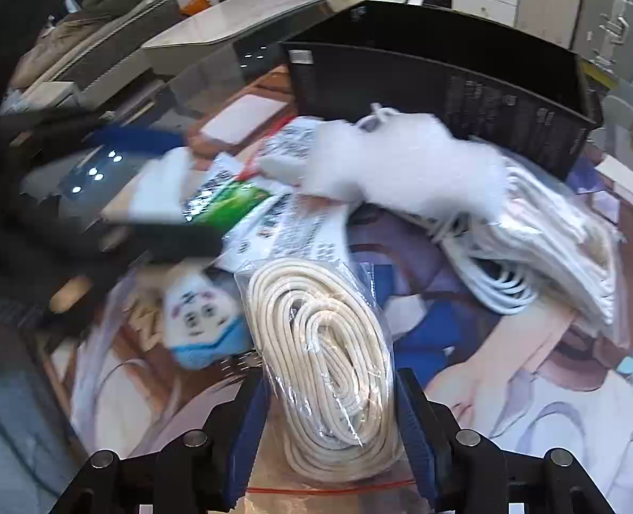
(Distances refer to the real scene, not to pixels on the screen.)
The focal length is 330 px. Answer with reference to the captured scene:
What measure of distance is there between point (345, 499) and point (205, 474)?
0.232 ft

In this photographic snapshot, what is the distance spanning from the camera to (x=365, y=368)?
0.350 ft

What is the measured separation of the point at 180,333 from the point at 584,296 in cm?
18.5

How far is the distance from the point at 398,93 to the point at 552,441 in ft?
0.58

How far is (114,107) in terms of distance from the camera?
131.8 centimetres

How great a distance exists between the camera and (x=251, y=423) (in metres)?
0.09

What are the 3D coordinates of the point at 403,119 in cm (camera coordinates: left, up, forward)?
(-3.1, 5.2, 11.1)

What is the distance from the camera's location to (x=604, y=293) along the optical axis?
4.17 inches

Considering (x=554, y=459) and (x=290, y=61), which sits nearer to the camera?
(x=554, y=459)

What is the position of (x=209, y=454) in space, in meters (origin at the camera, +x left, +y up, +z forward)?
(0.027, -0.047, 0.065)

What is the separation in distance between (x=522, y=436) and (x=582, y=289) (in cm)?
7.0

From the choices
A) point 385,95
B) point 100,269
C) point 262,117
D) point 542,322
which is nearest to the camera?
point 100,269

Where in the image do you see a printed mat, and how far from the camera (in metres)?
(580, 406), 0.099 metres

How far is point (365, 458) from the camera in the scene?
98mm

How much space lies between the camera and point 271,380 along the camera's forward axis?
0.11 metres

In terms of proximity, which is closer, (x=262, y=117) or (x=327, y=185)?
(x=327, y=185)

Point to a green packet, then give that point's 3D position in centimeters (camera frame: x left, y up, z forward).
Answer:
(230, 204), at (4.8, 3.0, 18.0)

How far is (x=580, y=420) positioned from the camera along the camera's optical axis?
0.10 meters

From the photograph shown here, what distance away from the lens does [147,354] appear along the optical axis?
14.9cm
